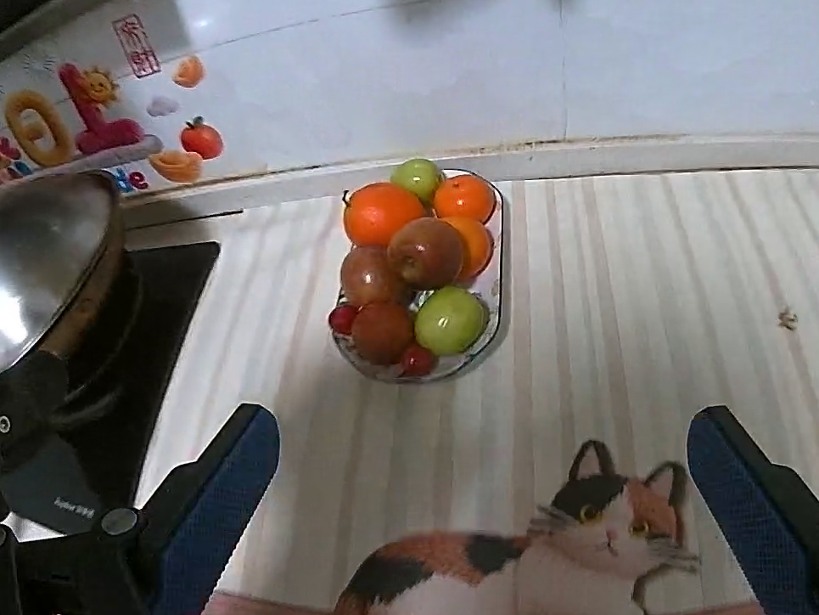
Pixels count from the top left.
The physical width of the dark red apple near (425, 251) comes out to 6.3 cm.
The depth of the small red fruit near (340, 320) is 46.1 cm.
